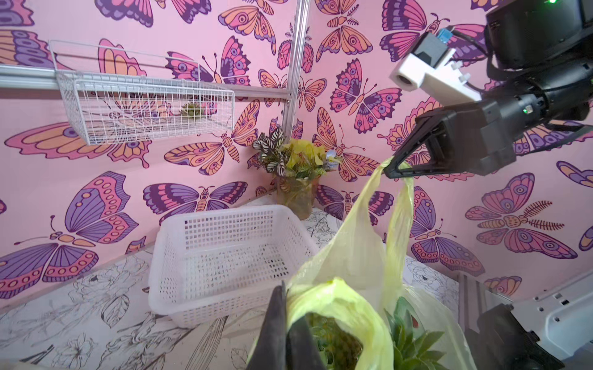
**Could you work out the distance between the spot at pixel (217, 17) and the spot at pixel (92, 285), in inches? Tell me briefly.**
Going straight from the spot at pixel (217, 17) to the spot at pixel (92, 285) covers 26.7 inches.

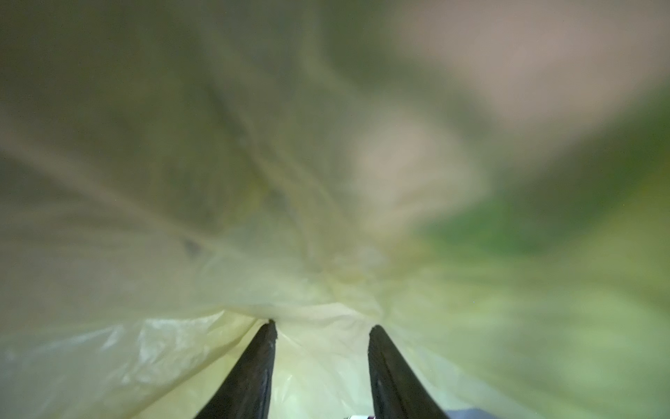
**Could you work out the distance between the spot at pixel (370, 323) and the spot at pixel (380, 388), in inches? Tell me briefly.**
Going straight from the spot at pixel (370, 323) to the spot at pixel (380, 388) covers 5.2 inches.

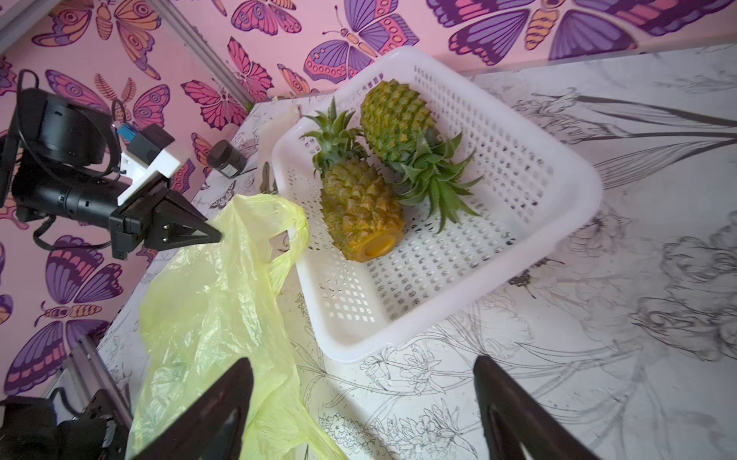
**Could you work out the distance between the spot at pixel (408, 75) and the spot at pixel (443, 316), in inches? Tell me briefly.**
Going straight from the spot at pixel (408, 75) to the spot at pixel (443, 316) covers 13.5 inches.

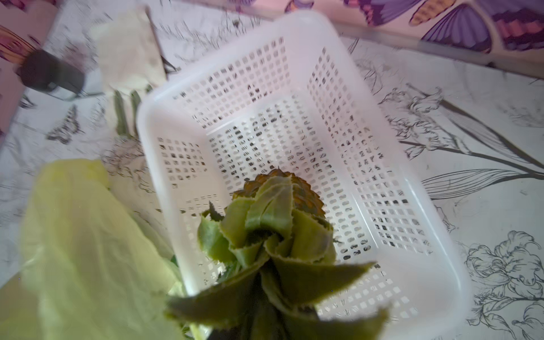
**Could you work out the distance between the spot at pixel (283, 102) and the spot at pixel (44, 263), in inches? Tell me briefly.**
Going straight from the spot at pixel (283, 102) to the spot at pixel (44, 263) covers 12.8 inches.

